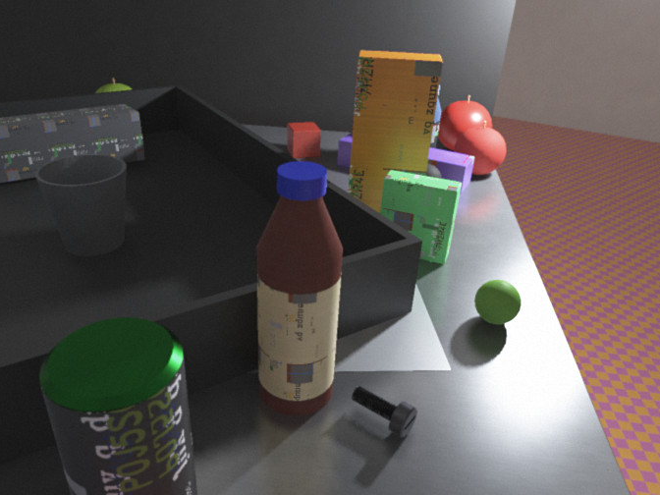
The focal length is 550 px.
What is the depth value of the ball @ <498, 302>? (Unit: cm)
Answer:
48 cm or so.
What distance separates the spot at pixel <143, 469> from the camera? (Unit: cm)
Answer:
Looks like 26 cm.
How far is the cube @ <303, 139> from where the picture was taken? (Unit: cm)
Answer:
About 83 cm.
What's nearer the camera in this picture, the box @ <392, 119> or the spot at pixel <74, 349>?
Answer:
the spot at pixel <74, 349>
